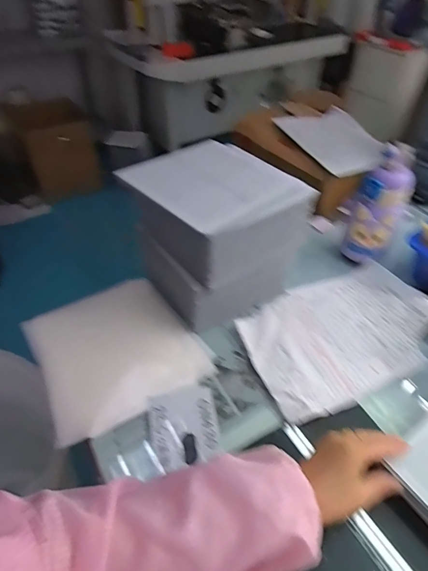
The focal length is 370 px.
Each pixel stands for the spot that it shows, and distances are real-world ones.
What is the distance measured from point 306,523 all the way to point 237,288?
0.294 m

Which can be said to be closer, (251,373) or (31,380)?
(251,373)

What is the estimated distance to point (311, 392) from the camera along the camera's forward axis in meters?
0.491

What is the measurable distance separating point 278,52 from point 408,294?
7.894 ft

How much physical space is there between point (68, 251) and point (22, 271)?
239mm

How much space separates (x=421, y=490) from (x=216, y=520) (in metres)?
0.225

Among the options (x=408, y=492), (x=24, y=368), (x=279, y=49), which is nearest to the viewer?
(x=408, y=492)

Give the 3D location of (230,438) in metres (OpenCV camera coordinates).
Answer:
(0.020, 0.186, 0.454)

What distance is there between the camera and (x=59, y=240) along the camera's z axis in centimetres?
188.9

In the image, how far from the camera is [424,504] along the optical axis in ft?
1.228

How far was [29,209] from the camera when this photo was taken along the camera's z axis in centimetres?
204.2

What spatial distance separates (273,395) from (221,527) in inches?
7.55

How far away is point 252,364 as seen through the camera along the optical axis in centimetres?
52.3

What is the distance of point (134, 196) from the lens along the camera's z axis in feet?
6.170

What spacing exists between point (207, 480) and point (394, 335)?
0.369 meters

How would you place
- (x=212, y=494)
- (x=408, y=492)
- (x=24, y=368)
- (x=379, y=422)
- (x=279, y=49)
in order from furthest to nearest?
(x=279, y=49)
(x=24, y=368)
(x=379, y=422)
(x=408, y=492)
(x=212, y=494)

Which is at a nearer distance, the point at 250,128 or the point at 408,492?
the point at 408,492

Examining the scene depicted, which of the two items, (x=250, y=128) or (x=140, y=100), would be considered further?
(x=140, y=100)

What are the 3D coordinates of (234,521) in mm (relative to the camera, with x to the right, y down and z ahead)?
(18, 205, 325)

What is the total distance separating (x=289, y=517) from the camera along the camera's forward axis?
0.326m

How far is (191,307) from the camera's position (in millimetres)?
521

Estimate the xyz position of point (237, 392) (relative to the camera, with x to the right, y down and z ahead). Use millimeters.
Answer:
(31, 143, 501)

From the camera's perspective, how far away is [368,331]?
22.52 inches
